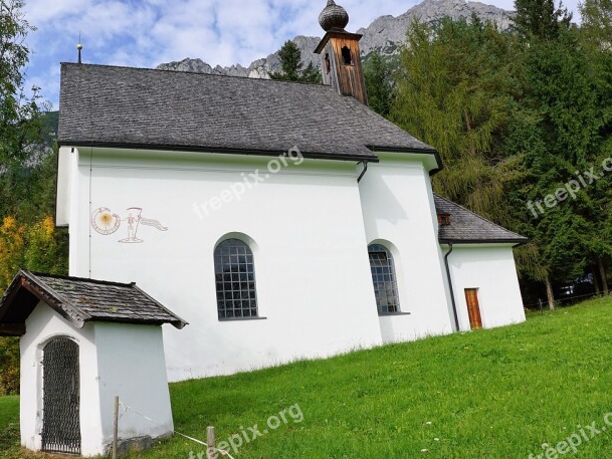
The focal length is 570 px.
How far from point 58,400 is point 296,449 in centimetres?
369

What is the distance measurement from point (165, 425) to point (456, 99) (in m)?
24.8

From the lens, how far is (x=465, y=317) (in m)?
17.3

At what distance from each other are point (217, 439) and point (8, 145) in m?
5.67

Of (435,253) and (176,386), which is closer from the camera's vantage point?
(176,386)

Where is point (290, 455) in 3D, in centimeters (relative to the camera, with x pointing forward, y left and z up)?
(605, 16, -237)

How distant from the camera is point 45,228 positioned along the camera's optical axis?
27792 millimetres

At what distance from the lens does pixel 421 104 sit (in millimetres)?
29391

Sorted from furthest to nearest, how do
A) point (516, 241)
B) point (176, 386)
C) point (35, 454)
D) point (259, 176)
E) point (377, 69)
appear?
point (377, 69), point (516, 241), point (259, 176), point (176, 386), point (35, 454)

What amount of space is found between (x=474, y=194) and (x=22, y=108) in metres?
22.1

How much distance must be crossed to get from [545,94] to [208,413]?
26.2 meters

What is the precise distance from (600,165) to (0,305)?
26805 mm

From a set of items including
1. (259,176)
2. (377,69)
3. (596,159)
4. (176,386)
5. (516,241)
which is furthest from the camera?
(377,69)

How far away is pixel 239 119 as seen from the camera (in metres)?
15.9

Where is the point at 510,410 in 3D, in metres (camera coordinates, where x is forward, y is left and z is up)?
(6.55, -2.26, -2.01)

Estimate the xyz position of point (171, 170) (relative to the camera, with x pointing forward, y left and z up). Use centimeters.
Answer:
(1346, 323, 142)

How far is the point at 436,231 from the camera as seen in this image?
1721 centimetres

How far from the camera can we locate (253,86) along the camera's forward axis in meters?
19.0

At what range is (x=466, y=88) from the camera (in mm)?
29354

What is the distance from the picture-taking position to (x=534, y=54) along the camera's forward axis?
98.7ft

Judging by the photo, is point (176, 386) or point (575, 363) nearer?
point (575, 363)

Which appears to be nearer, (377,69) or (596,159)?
(596,159)

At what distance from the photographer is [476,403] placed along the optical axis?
7.05m
